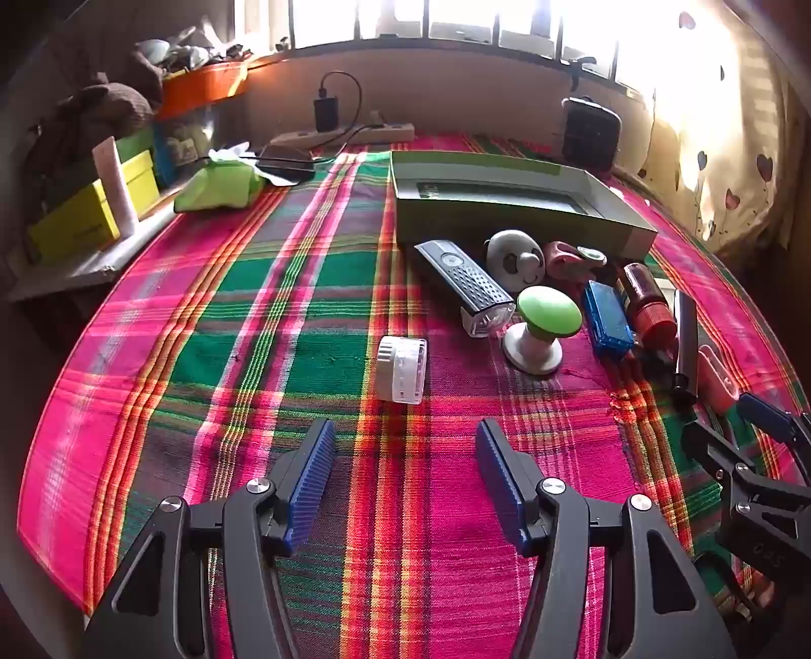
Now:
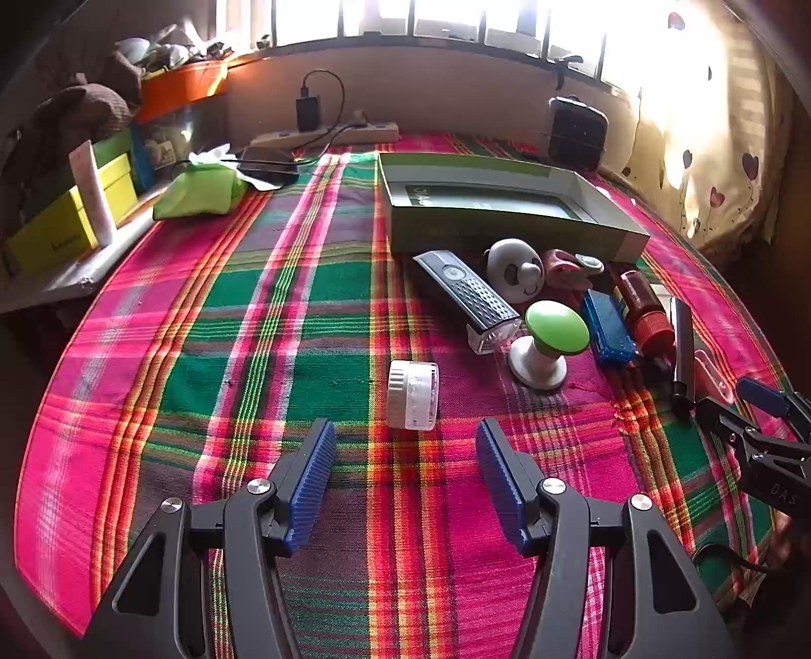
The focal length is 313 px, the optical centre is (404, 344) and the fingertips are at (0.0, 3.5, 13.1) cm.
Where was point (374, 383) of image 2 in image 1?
[369, 360]
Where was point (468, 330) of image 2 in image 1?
[462, 313]
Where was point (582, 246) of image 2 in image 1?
[586, 240]
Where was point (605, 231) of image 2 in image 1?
[611, 226]
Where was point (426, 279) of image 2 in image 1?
[425, 265]
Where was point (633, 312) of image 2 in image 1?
[634, 303]
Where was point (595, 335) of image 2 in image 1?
[593, 324]
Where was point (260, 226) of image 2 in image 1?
[276, 219]
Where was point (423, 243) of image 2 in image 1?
[428, 235]
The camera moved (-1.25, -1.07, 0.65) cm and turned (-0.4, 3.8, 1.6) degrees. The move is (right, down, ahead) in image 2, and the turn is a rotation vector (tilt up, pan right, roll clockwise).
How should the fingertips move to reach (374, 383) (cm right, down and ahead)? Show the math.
Same point in image 1: (369, 360)
Lens distortion: small
With the camera's turn undone = (369, 360) rotated by (0.4, -3.8, -1.6) degrees = (348, 359)
Disparity in x = 348 - 374 = -26 px
Pixels from centre = 348 - 404 = -56 px
Depth = (focal length * move right - pixels from centre * move ahead) / disparity = (313 * (-1.25) - (-56) * 0.65) / (-26) = (-391.25 - (-36.4)) / (-26) = -354.85 / (-26) = 13.6 cm
Right of the camera = (x - centre x) * depth / focal length = (374 - 404) * 13.6 / 313 = -1.3 cm
Down from the camera = (y - centre y) * depth / focal length = (383 - 344) * 13.6 / 313 = 1.7 cm
From the fingertips = (right, down, depth) - fingertips = (-1.3, 1.7, 13.6) - (0.0, 3.5, 13.1) = (-1.3, -1.8, 0.5) cm
Is that point where the fingertips would close? maybe
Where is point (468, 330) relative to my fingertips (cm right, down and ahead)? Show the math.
Same point in image 1: (462, 313)
Lens distortion: small
With the camera's turn undone = (462, 313) rotated by (0.4, -3.8, -1.6) degrees = (440, 310)
Disparity in x = 440 - 468 = -28 px
Pixels from centre = 440 - 404 = 36 px
Depth = (focal length * move right - pixels from centre * move ahead) / disparity = (313 * (-1.25) - 36 * 0.65) / (-28) = (-391.25 - 23.4) / (-28) = -414.65 / (-28) = 14.8 cm
Right of the camera = (x - centre x) * depth / focal length = (468 - 404) * 14.8 / 313 = 3.0 cm
Down from the camera = (y - centre y) * depth / focal length = (330 - 344) * 14.8 / 313 = -0.7 cm
From the fingertips = (right, down, depth) - fingertips = (3.0, -0.7, 14.8) - (0.0, 3.5, 13.1) = (3.0, -4.2, 1.7) cm
Is that point where the fingertips would close? no
